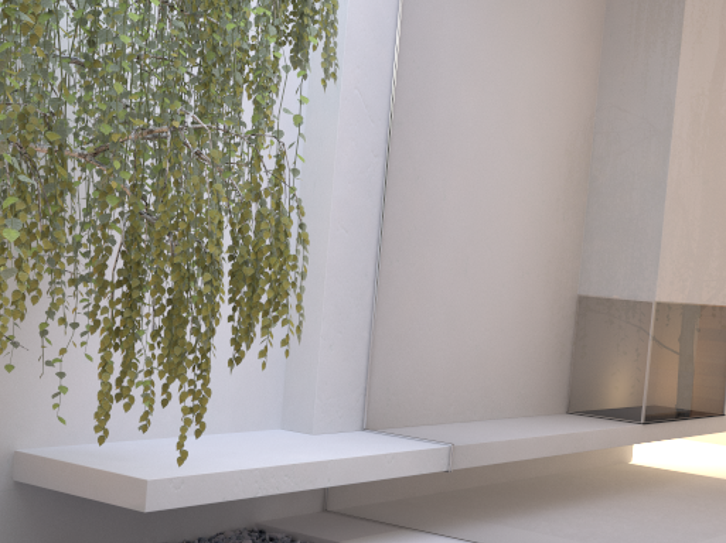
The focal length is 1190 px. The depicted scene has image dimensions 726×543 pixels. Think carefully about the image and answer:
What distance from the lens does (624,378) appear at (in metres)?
4.41

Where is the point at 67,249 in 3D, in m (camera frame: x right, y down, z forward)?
(-0.64, -0.04, 2.94)

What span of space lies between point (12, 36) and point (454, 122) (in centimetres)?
272

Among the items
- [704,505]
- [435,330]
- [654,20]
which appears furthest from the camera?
[435,330]

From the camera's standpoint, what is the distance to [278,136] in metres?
3.32

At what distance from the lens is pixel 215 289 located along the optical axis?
2877mm

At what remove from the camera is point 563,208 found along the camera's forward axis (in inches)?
183

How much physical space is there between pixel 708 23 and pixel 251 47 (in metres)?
1.70

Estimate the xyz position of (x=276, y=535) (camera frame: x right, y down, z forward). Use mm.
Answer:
(-327, 1069, 4981)

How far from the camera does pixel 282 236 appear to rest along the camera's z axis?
10.1 feet

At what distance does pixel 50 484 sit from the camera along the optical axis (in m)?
4.25

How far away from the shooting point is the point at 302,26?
3558 mm

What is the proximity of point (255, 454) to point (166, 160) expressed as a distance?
1.86 m

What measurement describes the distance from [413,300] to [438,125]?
740mm

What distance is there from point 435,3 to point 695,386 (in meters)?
2.03

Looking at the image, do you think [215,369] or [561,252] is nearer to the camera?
[561,252]

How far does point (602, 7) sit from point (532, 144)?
591mm

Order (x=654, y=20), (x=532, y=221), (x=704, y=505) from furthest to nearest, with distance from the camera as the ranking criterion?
(x=532, y=221) → (x=654, y=20) → (x=704, y=505)

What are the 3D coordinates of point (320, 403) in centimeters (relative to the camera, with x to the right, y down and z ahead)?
(-16, 55, 512)

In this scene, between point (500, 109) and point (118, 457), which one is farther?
point (500, 109)

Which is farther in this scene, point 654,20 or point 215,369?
point 215,369

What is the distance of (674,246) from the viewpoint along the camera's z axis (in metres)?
4.30

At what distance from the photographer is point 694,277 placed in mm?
4235
